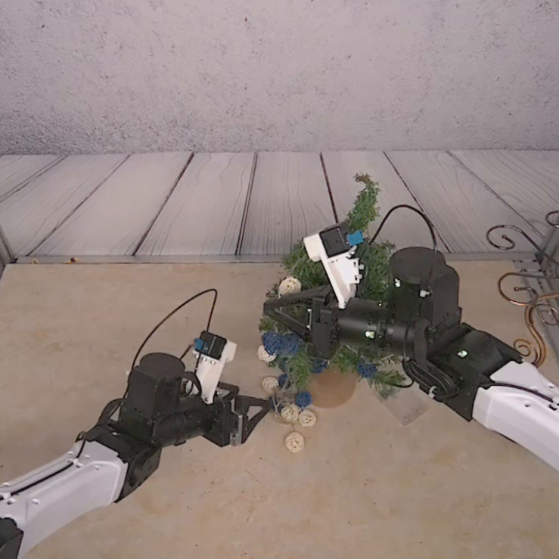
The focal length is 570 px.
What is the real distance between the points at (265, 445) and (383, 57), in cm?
67.4
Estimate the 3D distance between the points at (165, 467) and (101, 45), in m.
0.695
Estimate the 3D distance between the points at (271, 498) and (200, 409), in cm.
24.1
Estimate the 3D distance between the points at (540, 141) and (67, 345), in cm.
97.0
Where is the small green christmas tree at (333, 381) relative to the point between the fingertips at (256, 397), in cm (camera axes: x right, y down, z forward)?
13.4, -0.6, 12.2
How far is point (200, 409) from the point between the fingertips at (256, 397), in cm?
12.0
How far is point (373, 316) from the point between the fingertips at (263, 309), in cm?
14.1
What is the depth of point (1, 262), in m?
1.246
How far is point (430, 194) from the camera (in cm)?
116.6
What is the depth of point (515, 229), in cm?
81.5
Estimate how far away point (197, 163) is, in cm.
110.1
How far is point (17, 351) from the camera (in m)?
1.095
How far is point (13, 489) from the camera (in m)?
0.512
